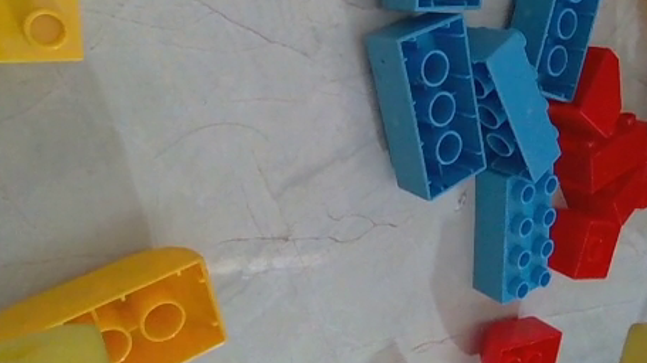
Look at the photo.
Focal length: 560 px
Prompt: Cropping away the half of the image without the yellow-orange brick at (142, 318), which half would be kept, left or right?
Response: left

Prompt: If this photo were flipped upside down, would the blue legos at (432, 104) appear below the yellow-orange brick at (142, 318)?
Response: yes

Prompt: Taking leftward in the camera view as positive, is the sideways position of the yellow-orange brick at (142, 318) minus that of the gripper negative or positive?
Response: positive

